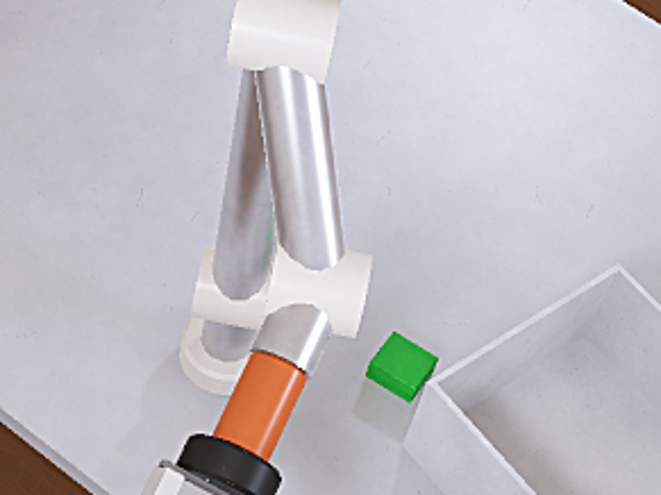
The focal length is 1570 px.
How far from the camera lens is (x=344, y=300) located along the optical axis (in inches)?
47.69

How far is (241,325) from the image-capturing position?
4.850 feet

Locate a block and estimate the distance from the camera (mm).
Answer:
(400,366), 1578 mm

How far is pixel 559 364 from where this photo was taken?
5.388 feet

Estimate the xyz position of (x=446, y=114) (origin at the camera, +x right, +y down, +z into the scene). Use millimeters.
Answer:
(135, -155, 1839)

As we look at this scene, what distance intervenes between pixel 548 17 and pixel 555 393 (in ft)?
1.844

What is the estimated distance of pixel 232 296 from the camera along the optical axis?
145.0cm

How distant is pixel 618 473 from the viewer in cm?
157.1

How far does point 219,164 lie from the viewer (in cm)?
173.8

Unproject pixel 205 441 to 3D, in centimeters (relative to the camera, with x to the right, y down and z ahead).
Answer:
(-9.4, 14.5, 116.8)

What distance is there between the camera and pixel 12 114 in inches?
68.30

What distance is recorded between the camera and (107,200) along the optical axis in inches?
66.26
